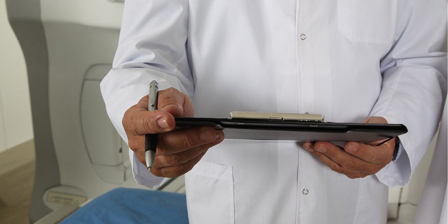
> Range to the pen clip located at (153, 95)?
87cm.
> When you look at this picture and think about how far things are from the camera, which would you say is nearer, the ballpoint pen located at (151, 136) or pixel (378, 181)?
The ballpoint pen located at (151, 136).
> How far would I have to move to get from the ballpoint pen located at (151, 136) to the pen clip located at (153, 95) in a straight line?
7cm.
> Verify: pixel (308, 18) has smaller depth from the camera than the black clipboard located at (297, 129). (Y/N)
N.
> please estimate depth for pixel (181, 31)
111cm.
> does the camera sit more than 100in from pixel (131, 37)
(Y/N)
N.
